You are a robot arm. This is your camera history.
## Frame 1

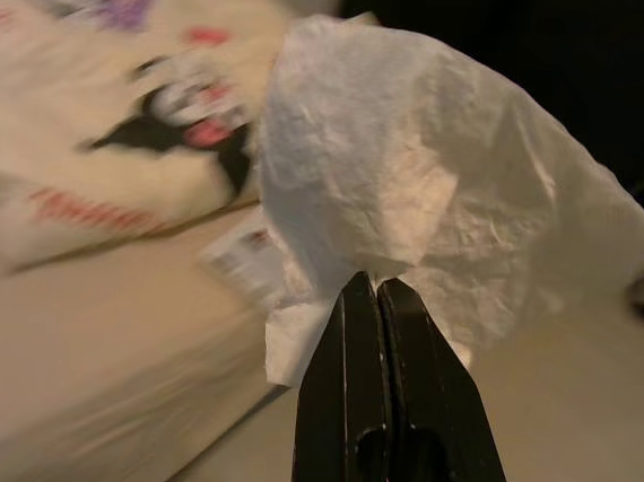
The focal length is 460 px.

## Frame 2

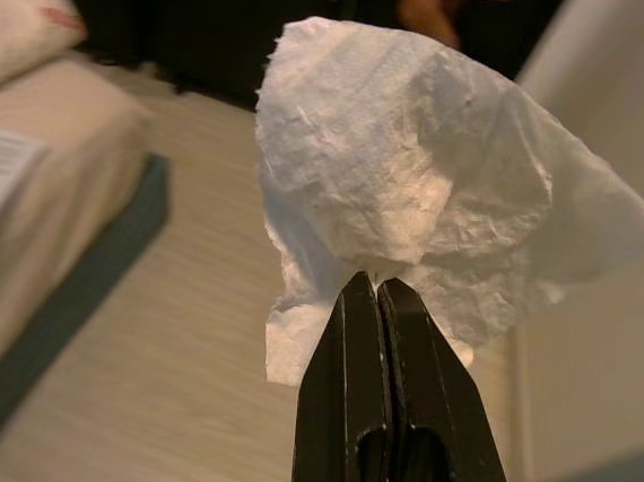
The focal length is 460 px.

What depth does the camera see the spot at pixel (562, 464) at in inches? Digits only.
32.0
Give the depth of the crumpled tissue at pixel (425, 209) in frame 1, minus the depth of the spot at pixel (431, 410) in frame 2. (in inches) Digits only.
1.6
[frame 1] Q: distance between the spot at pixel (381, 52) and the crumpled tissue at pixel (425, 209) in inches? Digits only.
1.5
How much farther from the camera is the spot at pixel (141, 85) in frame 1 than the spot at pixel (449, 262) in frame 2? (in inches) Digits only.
19.2
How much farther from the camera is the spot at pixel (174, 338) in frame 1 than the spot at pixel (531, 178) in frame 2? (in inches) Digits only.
16.2
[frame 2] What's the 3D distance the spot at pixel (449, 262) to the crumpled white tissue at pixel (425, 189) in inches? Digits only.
0.8
